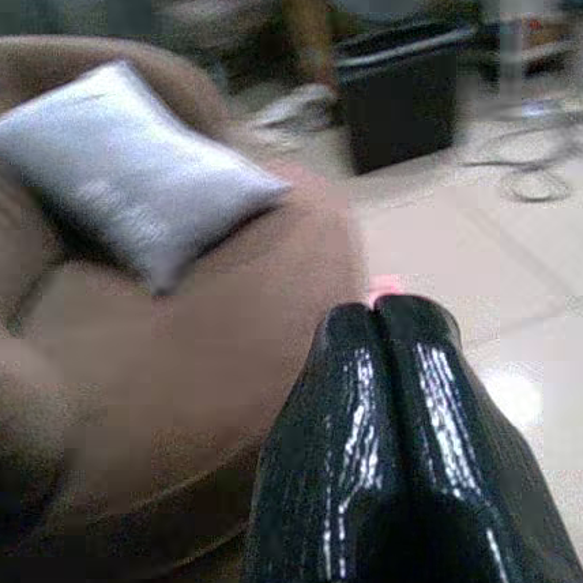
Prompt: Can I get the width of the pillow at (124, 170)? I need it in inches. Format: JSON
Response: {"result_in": 9.5}

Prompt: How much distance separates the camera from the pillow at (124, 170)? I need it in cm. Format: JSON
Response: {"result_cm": 81.7}

